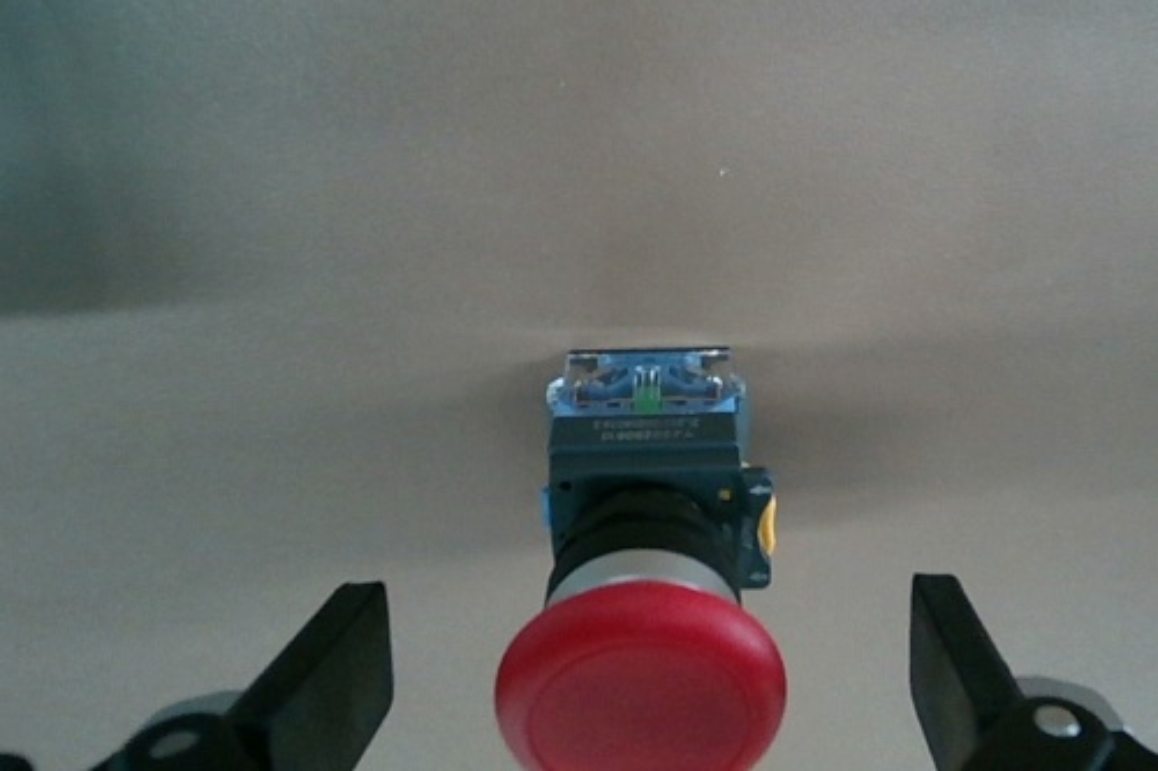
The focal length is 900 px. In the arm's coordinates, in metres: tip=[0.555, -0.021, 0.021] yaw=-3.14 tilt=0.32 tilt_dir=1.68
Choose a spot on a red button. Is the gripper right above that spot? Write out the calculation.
Red button: at (640, 705)
Where the gripper would land: (654, 601)
Error right in the image ≈ -0.001 m
Error up in the image ≈ 0.016 m, ignoring height (the point only appears below the landing spot because of the viewpoint)
Image right, in the arm's axes = (cos(yaw), sin(yaw)) = (cos(-3.14), sin(-3.14)) = (-1.000, -0.002)
Image up, in the arm's axes = (-sin(yaw), cos(yaw)) = (0.002, -1.000)
Move = error right × image right + error up × image up = -0.001 × (-1.000, -0.002) + 0.016 × (0.002, -1.000) = (0.001, -0.016) m
Target = tip + move = (0.555, -0.021) + (0.001, -0.016) = (0.556, -0.037) m
Length of the move = √(0.001² + (-0.016)²) = 0.016 m
Lined up (within 0.02 m)? 0.016 < 0.02, so yes
